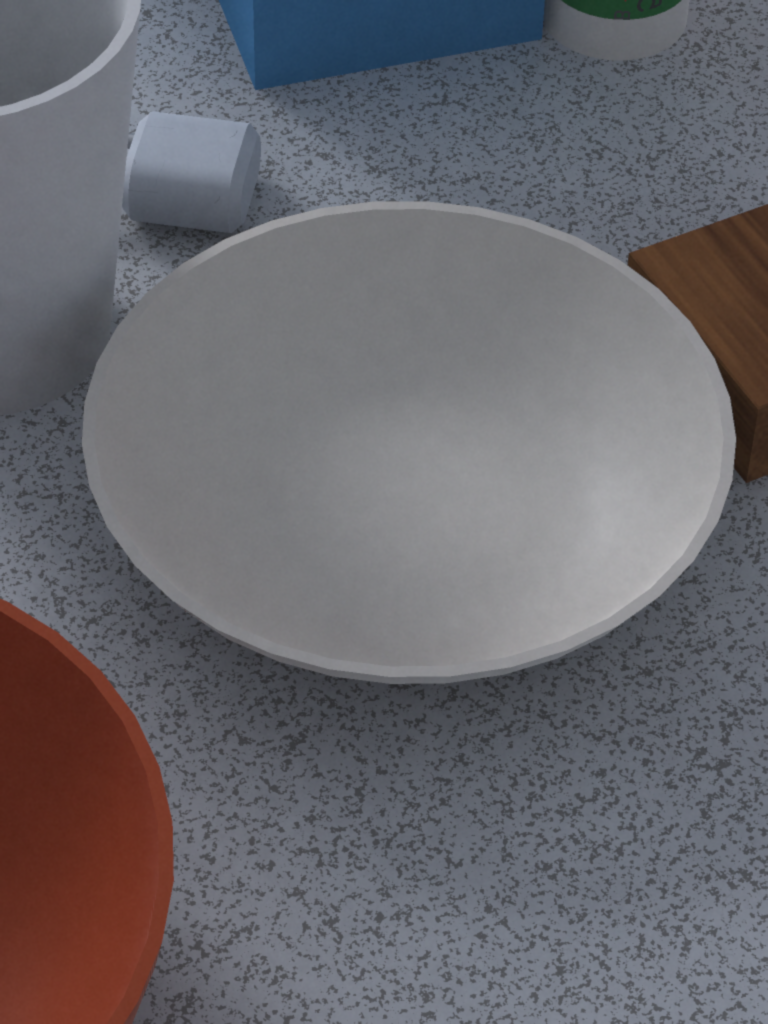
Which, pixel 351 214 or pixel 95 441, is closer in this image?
pixel 95 441

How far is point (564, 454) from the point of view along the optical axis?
708mm

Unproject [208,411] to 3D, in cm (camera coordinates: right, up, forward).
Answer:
(-4.4, 2.5, 70.7)

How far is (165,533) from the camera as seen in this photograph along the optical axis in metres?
0.673

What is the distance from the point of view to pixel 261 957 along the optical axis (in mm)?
614

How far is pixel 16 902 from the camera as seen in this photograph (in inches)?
24.11

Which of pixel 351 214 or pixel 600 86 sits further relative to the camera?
pixel 600 86

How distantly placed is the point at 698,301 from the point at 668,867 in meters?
0.157

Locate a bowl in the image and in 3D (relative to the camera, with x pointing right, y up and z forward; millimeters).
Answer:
[408, 441], at (6, 18, 711)

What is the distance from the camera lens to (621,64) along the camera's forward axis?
0.818 m

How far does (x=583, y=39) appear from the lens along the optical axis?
0.817 m

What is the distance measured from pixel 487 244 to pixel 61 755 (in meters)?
0.191

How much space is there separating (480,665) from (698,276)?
14.6cm

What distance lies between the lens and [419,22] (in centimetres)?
80.7

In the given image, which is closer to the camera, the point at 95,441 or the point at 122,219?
the point at 95,441

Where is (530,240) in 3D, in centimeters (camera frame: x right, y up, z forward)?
(3.8, 7.0, 72.1)

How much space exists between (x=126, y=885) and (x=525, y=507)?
16.0 centimetres

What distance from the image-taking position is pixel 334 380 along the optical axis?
0.723 meters
